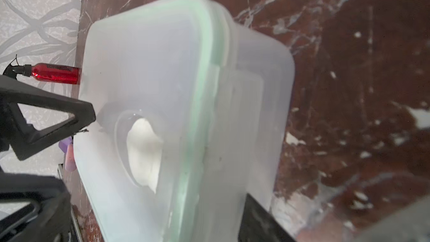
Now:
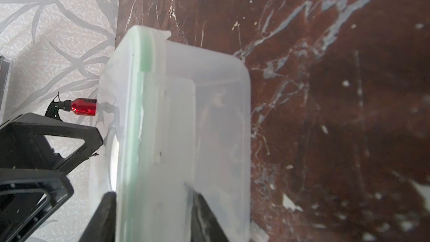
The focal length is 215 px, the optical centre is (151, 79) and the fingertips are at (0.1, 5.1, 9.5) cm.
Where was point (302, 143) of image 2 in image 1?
[310, 88]
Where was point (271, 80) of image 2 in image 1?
[281, 35]
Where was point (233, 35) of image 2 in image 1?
out of view
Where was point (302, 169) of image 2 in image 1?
[308, 110]
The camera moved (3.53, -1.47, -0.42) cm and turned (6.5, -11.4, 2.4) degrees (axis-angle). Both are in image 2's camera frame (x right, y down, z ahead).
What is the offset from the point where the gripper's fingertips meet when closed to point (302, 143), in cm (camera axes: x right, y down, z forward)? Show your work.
In image 1: (310, 88)
Lens distortion: small
Without the rotation = (310, 88) rotated by (-6.5, 11.4, -2.4) degrees = (392, 108)
Shift in x = 392 - 302 = 90 px
Pixels from centre = 392 - 151 = 241 px
Depth = (focal length * move right - pixels from centre * move ahead) / shift = (215 * 3.53 - 241 * (-0.42)) / 90 = (758.95 - (-101.22)) / 90 = 860.17 / 90 = 9.6 cm
Right of the camera ~ 6.8 cm
Down from the camera ~ 2.7 cm
From the fingertips = (right, down, depth) - fingertips = (6.8, 2.7, 9.6) - (0.1, 5.1, 9.5) = (6.7, -2.4, 0.1) cm
Is that point where the fingertips would close? no
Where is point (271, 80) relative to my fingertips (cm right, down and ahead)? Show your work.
In image 1: (281, 35)
Lens distortion: small
Without the rotation = (281, 35) rotated by (-6.5, 11.4, -2.4) degrees = (343, 48)
Shift in x = 343 - 271 = 72 px
Pixels from centre = 343 - 151 = 192 px
Depth = (focal length * move right - pixels from centre * move ahead) / shift = (215 * 3.53 - 192 * (-0.42)) / 72 = (758.95 - (-80.64)) / 72 = 839.59 / 72 = 11.7 cm
Right of the camera = (x - centre x) * depth / focal length = (271 - 151) * 11.7 / 215 = 6.5 cm
Down from the camera = (y - centre y) * depth / focal length = (80 - 79) * 11.7 / 215 = 0.1 cm
From the fingertips = (right, down, depth) - fingertips = (6.5, 0.1, 11.7) - (0.1, 5.1, 9.5) = (6.4, -5.0, 2.2) cm
Is that point where the fingertips would close? no
